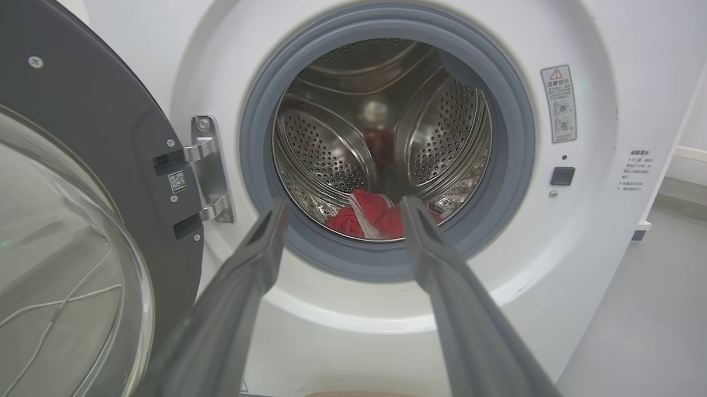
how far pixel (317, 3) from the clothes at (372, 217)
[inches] 17.1 inches
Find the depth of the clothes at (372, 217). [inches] 24.7 inches
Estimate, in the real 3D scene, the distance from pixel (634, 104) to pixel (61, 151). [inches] 19.5 inches
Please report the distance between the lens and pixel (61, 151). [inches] 7.7 inches
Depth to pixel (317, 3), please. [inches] 10.5 inches
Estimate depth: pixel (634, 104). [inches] 10.5 inches
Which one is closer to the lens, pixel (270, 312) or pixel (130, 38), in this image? Pixel (130, 38)
